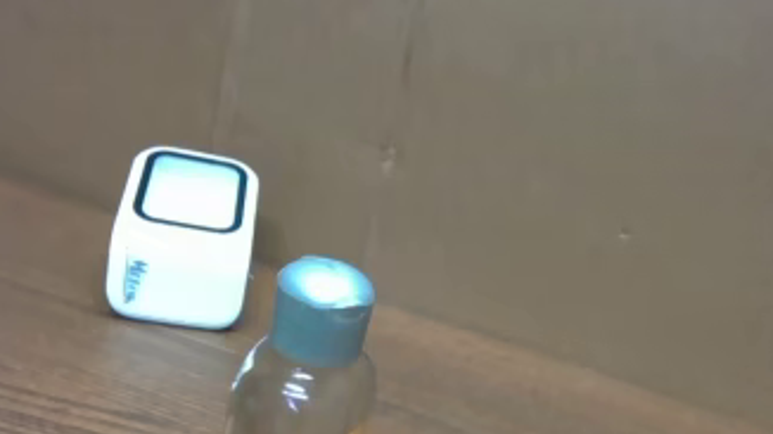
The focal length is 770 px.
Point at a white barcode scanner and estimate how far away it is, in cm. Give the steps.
Location: (183, 228)
Endpoints: (115, 227), (251, 247)
Apparent size = sqrt((251 - 115)^2 + (247 - 227)^2) = 137 px
Real size: about 8.7 cm
Distance from the camera = focal length * real size / apparent size = 770 * 8.7 / 137 = 48.9 cm
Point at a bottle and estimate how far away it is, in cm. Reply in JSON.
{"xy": [304, 383], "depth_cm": 23.9}
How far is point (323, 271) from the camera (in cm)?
24.1
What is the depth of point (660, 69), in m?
0.544
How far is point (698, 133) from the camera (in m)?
0.554
